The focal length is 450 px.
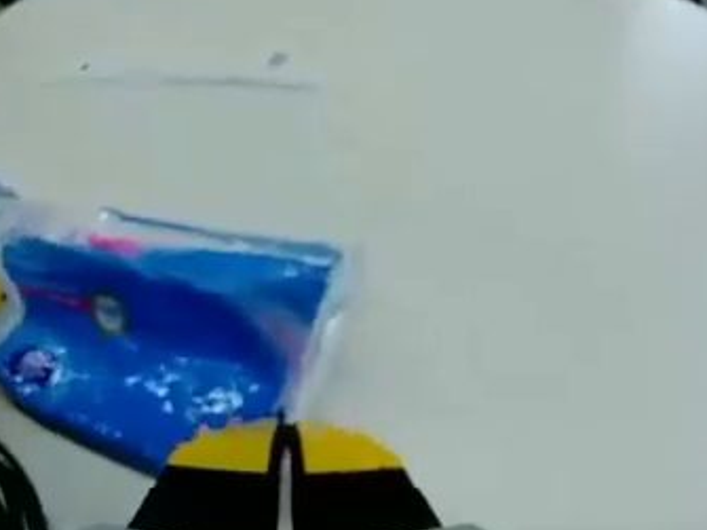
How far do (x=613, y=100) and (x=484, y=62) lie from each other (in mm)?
112

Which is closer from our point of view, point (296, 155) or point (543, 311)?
point (543, 311)

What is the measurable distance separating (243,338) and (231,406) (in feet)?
0.081

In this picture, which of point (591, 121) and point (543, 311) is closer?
point (543, 311)

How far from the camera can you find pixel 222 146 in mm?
251

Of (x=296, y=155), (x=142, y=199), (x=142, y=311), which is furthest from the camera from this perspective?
(x=296, y=155)

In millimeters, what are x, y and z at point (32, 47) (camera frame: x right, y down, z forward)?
(-392, -269, 402)

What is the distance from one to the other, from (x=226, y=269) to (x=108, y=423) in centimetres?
7.3

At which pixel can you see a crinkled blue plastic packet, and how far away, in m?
(165, 322), 0.154 m

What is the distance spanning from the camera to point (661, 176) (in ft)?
0.794

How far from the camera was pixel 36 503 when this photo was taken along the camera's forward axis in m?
0.117

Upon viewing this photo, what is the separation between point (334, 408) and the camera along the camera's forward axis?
0.514ft

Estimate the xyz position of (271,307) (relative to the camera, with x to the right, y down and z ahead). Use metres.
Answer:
(-0.028, 0.015, 0.153)

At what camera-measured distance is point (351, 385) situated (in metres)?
0.163

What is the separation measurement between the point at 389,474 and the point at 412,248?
0.433 feet

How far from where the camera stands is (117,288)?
15.3 cm

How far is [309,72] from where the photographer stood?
308 mm

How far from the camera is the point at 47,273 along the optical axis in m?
0.148
